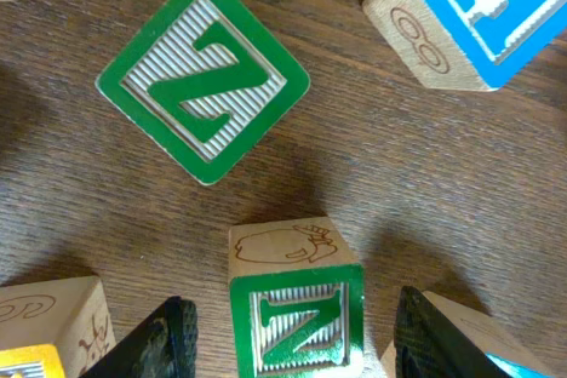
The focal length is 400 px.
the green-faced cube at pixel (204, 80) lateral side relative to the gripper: Left.
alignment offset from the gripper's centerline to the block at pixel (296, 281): 4 millimeters right, 14 millimeters up.
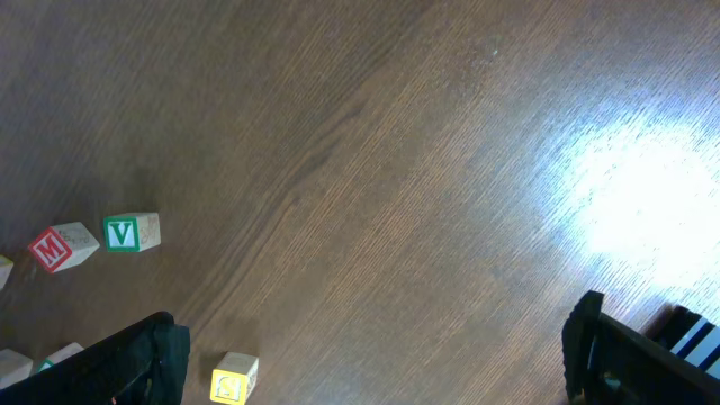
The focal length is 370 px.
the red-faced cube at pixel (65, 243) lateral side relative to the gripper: Left.
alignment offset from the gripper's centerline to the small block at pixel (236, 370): 105 millimeters left, 194 millimeters down.
